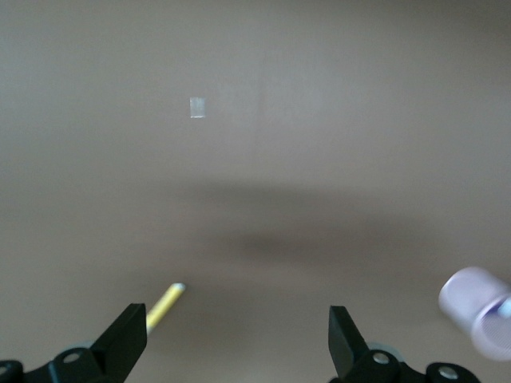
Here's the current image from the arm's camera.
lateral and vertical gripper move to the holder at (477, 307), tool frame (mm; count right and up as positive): +326, -124
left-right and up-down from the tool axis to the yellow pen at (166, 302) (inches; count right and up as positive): -5.9, -6.2
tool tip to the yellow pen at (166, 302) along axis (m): 0.358
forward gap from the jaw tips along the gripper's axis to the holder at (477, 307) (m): 0.269
